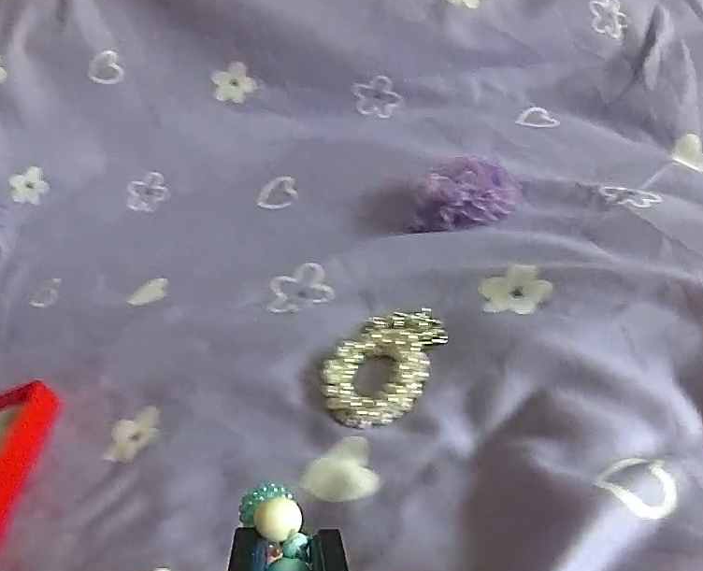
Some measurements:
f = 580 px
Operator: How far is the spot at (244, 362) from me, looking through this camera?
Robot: 0.340 m.
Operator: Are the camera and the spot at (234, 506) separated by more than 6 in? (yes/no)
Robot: Yes.
